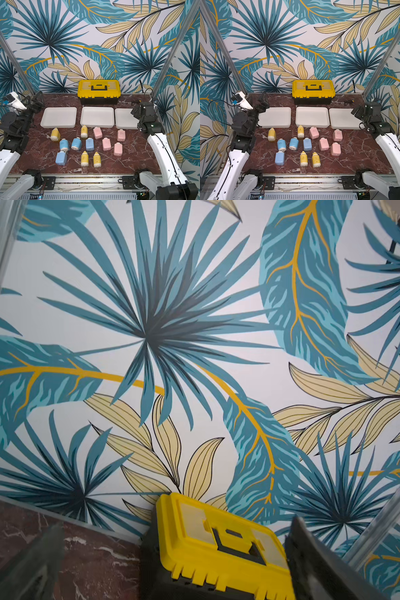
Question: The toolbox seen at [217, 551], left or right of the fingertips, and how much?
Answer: Best guess: 0.089 m to the right.

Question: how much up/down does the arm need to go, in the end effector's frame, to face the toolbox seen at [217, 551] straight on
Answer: Target offset 0.366 m down.

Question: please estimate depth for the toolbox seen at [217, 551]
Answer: About 0.460 m.

